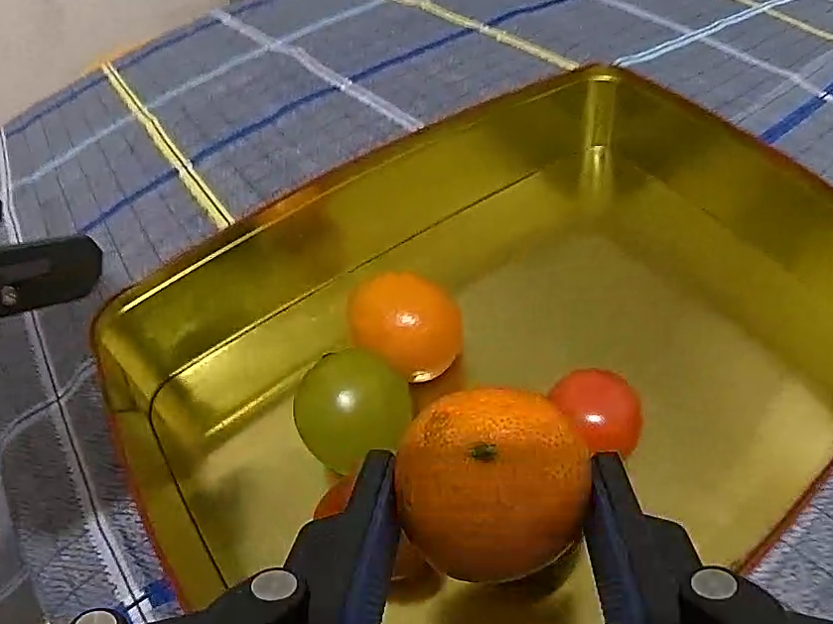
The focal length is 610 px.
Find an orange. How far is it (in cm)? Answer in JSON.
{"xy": [491, 464], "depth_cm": 10.1}
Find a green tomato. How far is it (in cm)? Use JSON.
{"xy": [353, 402], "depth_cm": 16.4}
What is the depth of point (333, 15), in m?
0.422
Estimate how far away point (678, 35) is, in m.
0.382
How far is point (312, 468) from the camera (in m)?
0.187
